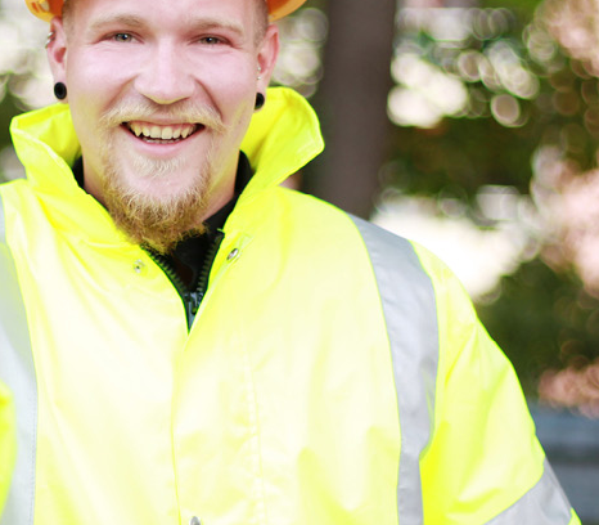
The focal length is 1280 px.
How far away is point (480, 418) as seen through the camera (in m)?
2.08

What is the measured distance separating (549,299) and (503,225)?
2.07ft

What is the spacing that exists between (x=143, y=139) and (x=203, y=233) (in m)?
0.20

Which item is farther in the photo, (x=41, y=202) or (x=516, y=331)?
(x=516, y=331)

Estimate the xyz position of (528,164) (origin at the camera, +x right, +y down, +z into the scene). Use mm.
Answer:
(1282, -548, 7330)

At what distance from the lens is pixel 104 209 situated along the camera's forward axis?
2.05m

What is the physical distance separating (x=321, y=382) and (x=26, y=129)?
2.23 ft

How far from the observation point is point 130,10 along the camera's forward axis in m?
2.03

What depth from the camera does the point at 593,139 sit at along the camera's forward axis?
7.19 metres

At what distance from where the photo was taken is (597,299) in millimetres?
6894

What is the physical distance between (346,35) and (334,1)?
0.62 ft

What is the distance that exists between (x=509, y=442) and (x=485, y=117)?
17.7 feet

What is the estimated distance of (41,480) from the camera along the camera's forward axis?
1.80m

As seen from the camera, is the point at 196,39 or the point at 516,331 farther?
the point at 516,331

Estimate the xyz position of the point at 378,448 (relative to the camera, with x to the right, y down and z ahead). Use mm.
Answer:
(120, 283, 1956)

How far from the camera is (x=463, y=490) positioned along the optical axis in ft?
6.70

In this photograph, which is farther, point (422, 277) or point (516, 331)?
point (516, 331)

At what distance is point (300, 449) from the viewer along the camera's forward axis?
1.90m

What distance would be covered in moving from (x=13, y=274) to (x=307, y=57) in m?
5.72

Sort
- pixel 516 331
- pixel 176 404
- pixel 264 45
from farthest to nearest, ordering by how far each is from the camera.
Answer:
pixel 516 331
pixel 264 45
pixel 176 404

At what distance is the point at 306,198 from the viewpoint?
7.43ft

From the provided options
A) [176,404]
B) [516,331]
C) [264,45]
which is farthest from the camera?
[516,331]

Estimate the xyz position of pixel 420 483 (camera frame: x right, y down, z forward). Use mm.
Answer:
(190, 345, 2011)
